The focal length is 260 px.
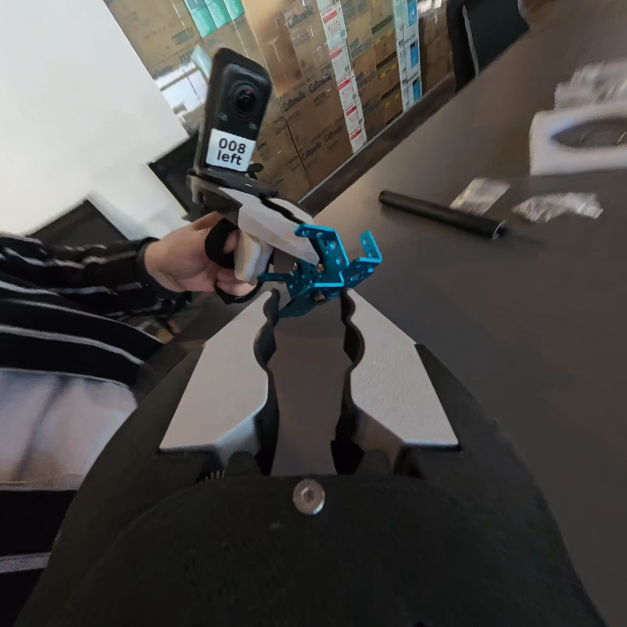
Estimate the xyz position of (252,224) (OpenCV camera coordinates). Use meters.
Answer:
(-0.039, -0.058, 0.170)

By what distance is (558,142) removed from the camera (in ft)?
1.00

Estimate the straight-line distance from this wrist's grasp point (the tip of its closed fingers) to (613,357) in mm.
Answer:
194

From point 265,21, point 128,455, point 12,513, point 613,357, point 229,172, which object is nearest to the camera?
point 128,455

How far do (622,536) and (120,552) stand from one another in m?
0.20

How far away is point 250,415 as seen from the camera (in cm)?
6.9

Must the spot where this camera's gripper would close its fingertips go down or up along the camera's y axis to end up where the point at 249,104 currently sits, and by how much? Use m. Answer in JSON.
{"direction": "up", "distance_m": 0.154}

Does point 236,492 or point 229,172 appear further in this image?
point 229,172

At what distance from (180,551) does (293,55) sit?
308.2 centimetres

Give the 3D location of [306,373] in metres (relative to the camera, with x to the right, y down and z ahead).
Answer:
(-0.006, 0.054, 0.234)

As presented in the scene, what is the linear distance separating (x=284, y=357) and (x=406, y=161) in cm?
35.4

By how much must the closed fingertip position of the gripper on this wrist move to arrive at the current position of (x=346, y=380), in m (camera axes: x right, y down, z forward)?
(0.012, 0.034, -0.073)

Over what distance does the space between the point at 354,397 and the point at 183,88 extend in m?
2.53

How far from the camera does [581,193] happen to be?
24.9 cm

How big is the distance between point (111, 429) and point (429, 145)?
20.89 inches

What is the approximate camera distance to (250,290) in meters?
0.27

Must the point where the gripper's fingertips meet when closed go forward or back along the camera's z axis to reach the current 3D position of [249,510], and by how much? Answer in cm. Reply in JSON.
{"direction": "back", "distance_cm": 10.5}

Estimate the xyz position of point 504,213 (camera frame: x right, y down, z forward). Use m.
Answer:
(0.195, -0.102, 0.268)

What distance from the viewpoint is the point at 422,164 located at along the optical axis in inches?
14.97

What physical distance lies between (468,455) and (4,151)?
2316 millimetres

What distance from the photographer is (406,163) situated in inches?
15.66

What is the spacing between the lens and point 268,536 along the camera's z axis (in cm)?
4.5

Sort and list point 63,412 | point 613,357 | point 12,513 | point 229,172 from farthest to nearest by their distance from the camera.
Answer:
1. point 229,172
2. point 63,412
3. point 613,357
4. point 12,513

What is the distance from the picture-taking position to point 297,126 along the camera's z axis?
248.0 centimetres

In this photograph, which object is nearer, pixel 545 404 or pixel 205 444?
pixel 205 444

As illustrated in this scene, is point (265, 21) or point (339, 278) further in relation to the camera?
point (265, 21)

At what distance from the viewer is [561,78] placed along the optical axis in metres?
0.39
